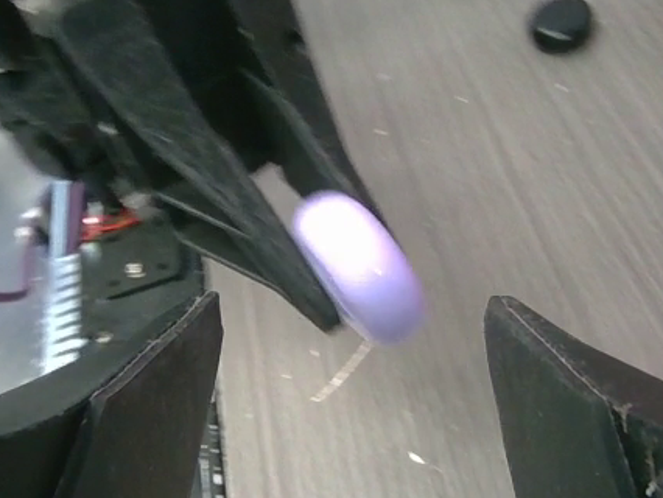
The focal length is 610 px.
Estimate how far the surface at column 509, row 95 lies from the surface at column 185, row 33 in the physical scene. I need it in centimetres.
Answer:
30.8 cm.
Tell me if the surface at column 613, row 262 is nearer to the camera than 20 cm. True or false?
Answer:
False.
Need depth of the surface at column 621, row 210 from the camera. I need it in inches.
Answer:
14.7 in.
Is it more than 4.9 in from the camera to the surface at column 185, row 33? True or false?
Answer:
True.
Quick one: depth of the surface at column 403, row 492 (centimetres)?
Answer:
33.8 cm.
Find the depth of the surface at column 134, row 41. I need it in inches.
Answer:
6.7 in.
